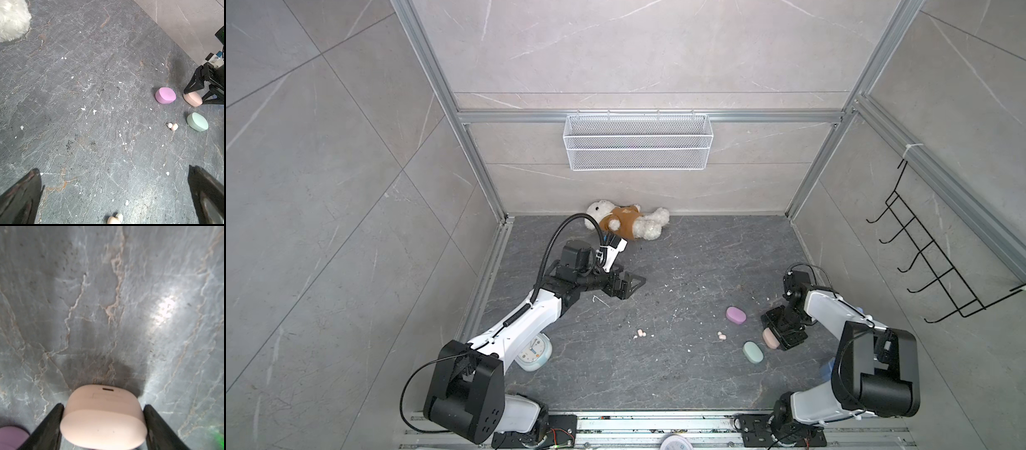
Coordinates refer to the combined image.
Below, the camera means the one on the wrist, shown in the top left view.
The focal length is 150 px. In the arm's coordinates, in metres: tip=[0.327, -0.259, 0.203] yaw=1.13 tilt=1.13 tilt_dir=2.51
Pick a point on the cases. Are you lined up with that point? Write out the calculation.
Cases: at (173, 126)
Where the gripper would land if lowered vertically: (70, 198)
Error right in the picture ≈ 0.235 m
Error up in the picture ≈ 0.147 m
Picture right, in the arm's axes = (cos(yaw), sin(yaw)) = (cos(1.13), sin(1.13)) = (0.427, 0.904)
Picture up, in the arm's axes = (-sin(yaw), cos(yaw)) = (-0.904, 0.427)
Move = error right × picture right + error up × picture up = 0.235 × (0.427, 0.904) + 0.147 × (-0.904, 0.427) = (-0.033, 0.275) m
Target = tip + move = (0.327, -0.259) + (-0.033, 0.275) = (0.294, 0.016) m
Distance to move = √((-0.033)² + 0.275²) = 0.277 m
Lined up (within 0.02 m)? 0.277 ≥ 0.02, so no
